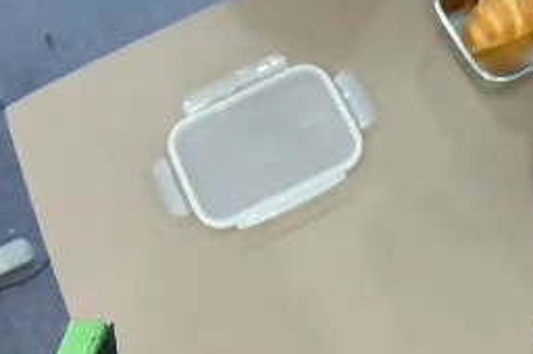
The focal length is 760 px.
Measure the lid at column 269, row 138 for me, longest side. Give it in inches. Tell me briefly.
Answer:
Roughly 9.1 inches.
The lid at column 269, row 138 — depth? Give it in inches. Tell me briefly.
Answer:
About 30.8 inches.
